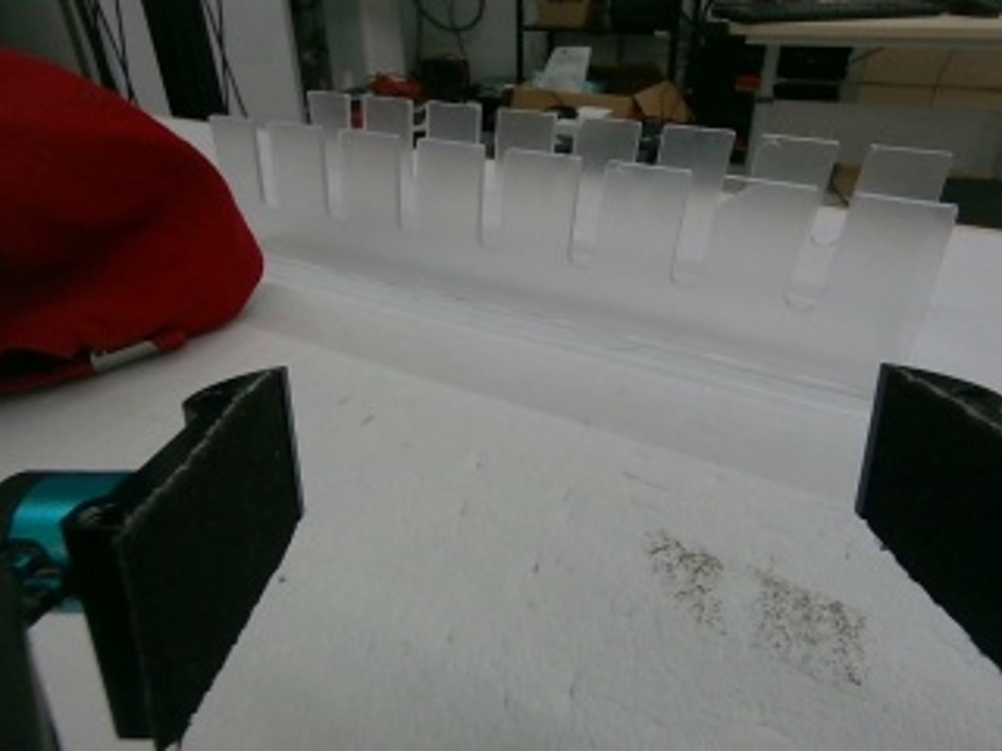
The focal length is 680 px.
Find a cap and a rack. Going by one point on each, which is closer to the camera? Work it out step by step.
Cap: at (17, 220), depth ~ 20.5 cm
Rack: at (596, 236), depth ~ 24.1 cm
Comparison: 20.5 < 24.1
Answer: cap
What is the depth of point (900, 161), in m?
0.240
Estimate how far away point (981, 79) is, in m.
1.867
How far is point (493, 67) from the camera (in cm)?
308.1
